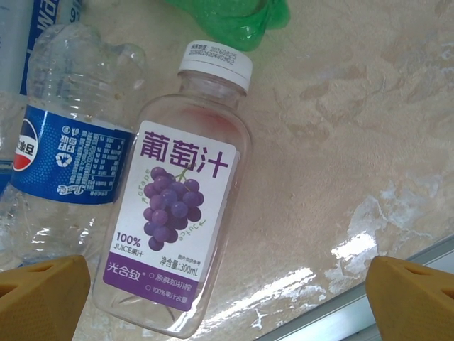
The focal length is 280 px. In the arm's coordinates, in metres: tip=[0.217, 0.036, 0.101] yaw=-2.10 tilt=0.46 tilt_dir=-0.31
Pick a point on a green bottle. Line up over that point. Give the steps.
Green bottle: at (237, 23)
Going straight down, the gripper lands at: (243, 218)
Gap right in the picture ~ 0.000 m
Gap up in the picture ~ 0.102 m
Picture right, in the arm's axes = (cos(yaw), sin(yaw)) = (cos(-2.10), sin(-2.10)) = (-0.505, -0.863)
Picture up, in the arm's axes = (-sin(yaw), cos(yaw)) = (0.863, -0.505)
Move = gap right * picture right + gap up * picture up = 0.000 * (-0.505, -0.863) + 0.102 * (0.863, -0.505) = (0.088, -0.052) m
Target = tip + move = (0.217, 0.036) + (0.088, -0.052) = (0.305, -0.016) m
Distance to move = sqrt(0.088**2 + (-0.052)**2) = 0.102 m
Lined up to begin with (within 0.02 m)? 0.102 >= 0.02, so no
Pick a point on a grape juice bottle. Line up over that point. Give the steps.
Grape juice bottle: at (158, 268)
Going straight down, the gripper lands at: (243, 218)
Gap right in the picture ~ -0.044 m
Gap up in the picture ~ -0.020 m
Picture right, in the arm's axes = (cos(yaw), sin(yaw)) = (cos(-2.10), sin(-2.10)) = (-0.505, -0.863)
Picture up, in the arm's axes = (-sin(yaw), cos(yaw)) = (0.863, -0.505)
Move = gap right * picture right + gap up * picture up = -0.044 * (-0.505, -0.863) + (-0.020) * (0.863, -0.505) = (0.005, 0.048) m
Target = tip + move = (0.217, 0.036) + (0.005, 0.048) = (0.222, 0.084) m
Distance to move = sqrt(0.005**2 + 0.048**2) = 0.048 m
Lined up to begin with (within 0.02 m)? 0.048 >= 0.02, so no
